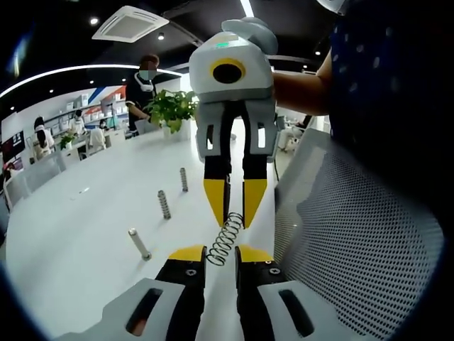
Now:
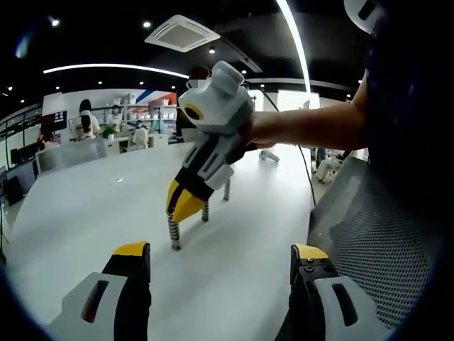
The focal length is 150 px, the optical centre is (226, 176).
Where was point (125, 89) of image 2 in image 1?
[76, 91]
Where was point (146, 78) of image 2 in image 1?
[96, 76]
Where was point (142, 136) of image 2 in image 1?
[99, 137]
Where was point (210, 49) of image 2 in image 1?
[159, 35]
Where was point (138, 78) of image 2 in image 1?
[88, 77]
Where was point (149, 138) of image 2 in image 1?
[105, 137]
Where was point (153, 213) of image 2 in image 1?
[118, 222]
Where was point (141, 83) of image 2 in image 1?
[91, 82]
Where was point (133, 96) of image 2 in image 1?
[84, 98]
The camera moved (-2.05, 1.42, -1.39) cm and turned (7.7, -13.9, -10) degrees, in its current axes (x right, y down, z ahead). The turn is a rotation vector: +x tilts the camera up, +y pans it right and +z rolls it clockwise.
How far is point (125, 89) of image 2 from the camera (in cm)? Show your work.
In image 1: (76, 91)
Lens distortion: too large to triangulate
Depth by eye ≈ 324.8 cm
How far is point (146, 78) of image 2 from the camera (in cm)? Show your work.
In image 1: (96, 76)
Lens distortion: too large to triangulate
Depth by eye ≈ 356.0 cm
